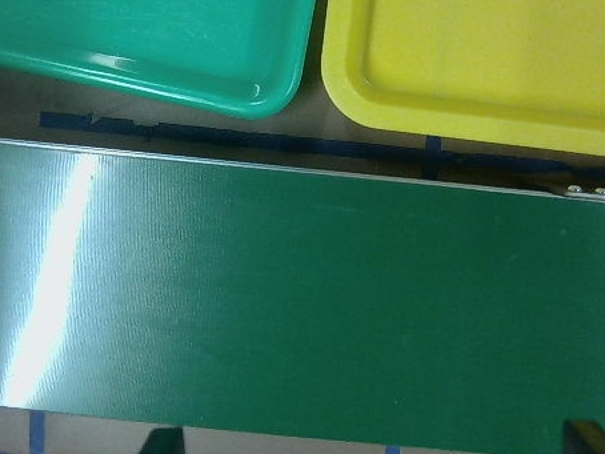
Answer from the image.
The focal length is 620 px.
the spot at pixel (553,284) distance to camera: 328mm
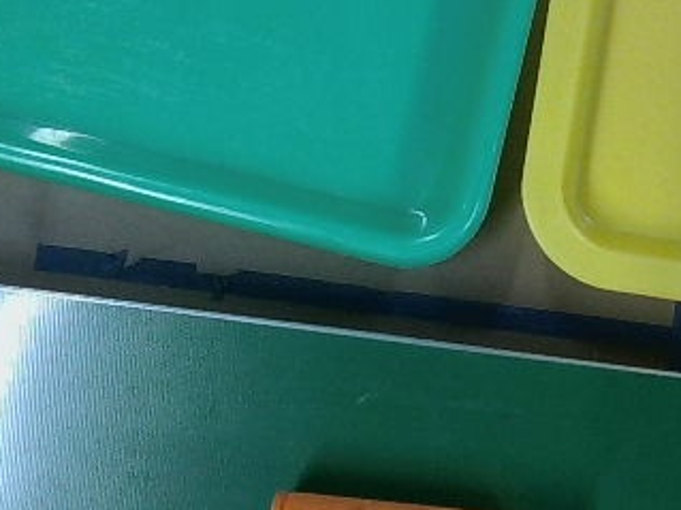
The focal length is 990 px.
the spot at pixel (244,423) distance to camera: 313mm
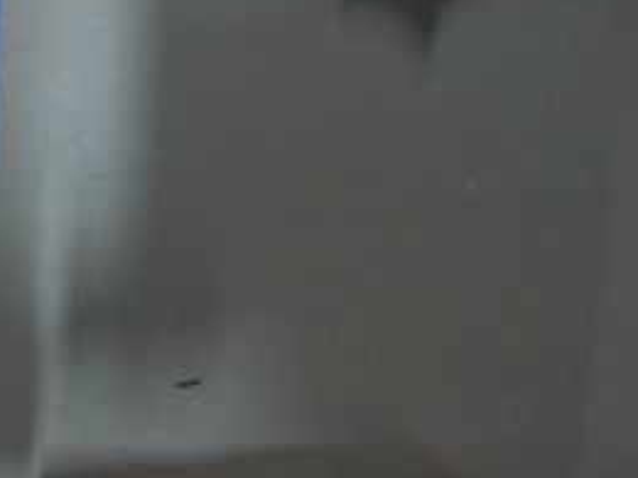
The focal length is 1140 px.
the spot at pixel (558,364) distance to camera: 187mm
